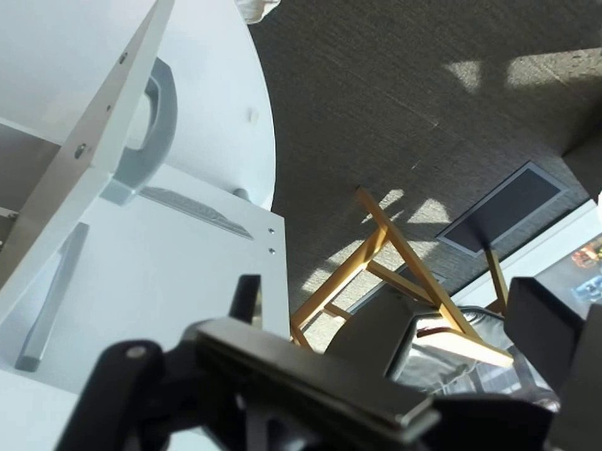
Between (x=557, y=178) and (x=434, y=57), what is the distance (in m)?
0.666

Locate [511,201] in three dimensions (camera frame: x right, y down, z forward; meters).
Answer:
(0.742, -0.085, 1.627)

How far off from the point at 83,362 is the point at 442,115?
4.155 feet

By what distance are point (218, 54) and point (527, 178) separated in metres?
1.362

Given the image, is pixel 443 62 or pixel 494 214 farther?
pixel 494 214

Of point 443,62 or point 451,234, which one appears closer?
point 443,62

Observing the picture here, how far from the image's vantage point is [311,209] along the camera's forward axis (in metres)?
1.613

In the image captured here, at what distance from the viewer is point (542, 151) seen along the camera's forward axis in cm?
147.4

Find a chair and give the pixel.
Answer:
(397, 269)

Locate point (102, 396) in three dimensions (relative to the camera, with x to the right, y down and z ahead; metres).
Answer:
(-0.038, 0.033, 0.089)

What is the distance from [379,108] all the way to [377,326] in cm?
64.8

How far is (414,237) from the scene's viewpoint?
1739 mm

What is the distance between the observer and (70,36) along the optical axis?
0.465m

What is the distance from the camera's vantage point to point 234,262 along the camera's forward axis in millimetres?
476

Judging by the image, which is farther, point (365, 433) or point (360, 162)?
point (360, 162)

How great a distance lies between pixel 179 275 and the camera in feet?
1.379

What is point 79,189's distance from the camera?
0.538ft

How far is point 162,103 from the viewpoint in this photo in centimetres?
23.6
